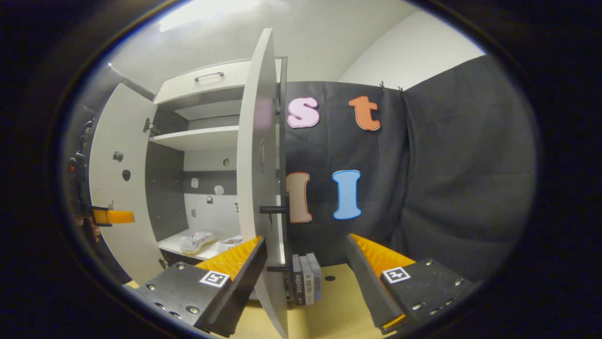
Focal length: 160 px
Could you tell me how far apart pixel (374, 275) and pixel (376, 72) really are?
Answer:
Estimated: 63.5 inches.
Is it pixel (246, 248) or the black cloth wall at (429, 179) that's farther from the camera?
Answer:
The more distant is the black cloth wall at (429, 179).
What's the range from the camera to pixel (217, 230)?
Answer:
24.5 inches or so.
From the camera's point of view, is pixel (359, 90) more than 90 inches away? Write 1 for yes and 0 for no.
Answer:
0
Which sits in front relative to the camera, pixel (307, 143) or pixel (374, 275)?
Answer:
The nearer one is pixel (374, 275).
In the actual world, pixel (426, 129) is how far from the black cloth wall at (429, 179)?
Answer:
I'd say 12.0 inches.
